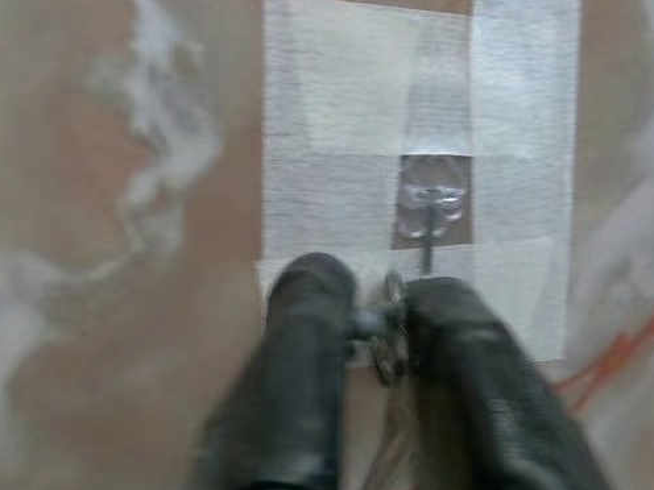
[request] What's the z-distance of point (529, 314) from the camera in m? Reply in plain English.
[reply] The image puts point (529, 314) at a depth of 0.157 m.
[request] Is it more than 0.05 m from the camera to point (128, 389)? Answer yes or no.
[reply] Yes.
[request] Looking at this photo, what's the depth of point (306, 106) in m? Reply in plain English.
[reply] The camera is separated from point (306, 106) by 0.123 m.
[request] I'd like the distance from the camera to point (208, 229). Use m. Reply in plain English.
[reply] Point (208, 229) appears at a camera distance of 0.124 m.
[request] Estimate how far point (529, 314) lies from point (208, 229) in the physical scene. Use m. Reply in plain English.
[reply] The segment joining point (208, 229) and point (529, 314) has a length of 0.097 m.
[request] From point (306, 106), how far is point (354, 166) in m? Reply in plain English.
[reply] The real-world distance between point (306, 106) and point (354, 166) is approximately 0.018 m.
